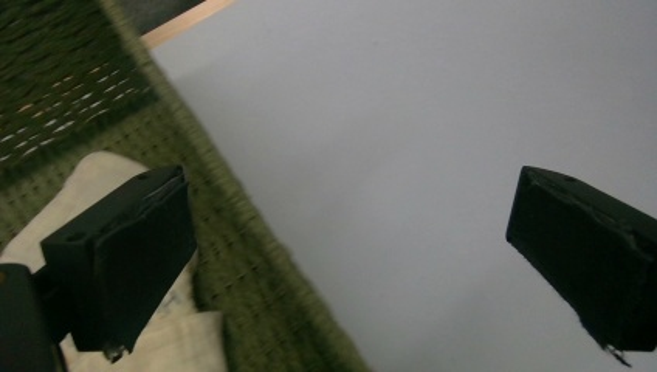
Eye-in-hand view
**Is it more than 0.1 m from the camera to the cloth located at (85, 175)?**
Yes

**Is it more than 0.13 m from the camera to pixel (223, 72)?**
Yes

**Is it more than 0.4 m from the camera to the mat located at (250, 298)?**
No

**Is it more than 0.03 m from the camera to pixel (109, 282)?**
Yes

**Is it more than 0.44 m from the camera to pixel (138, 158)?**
No

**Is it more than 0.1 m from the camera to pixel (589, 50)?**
Yes

